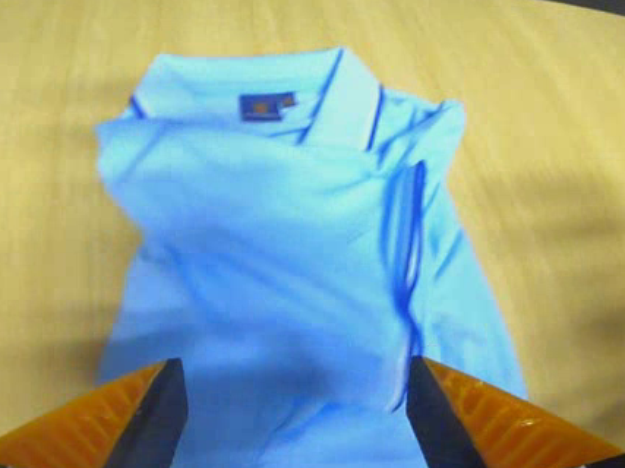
* **viewer distance to pixel (81, 113):** 29.4 centimetres.
* **the shirt at (287, 231) depth value:** 26.2 centimetres.
* **pixel (0, 46) depth from viewpoint:** 30.8 centimetres.
* **pixel (485, 449) depth from viewpoint:** 9.5 centimetres.
* **range to pixel (493, 373):** 25.9 centimetres.
* **distance camera to pixel (22, 345):** 22.2 centimetres.
* **pixel (409, 304) camera range:** 24.7 centimetres.
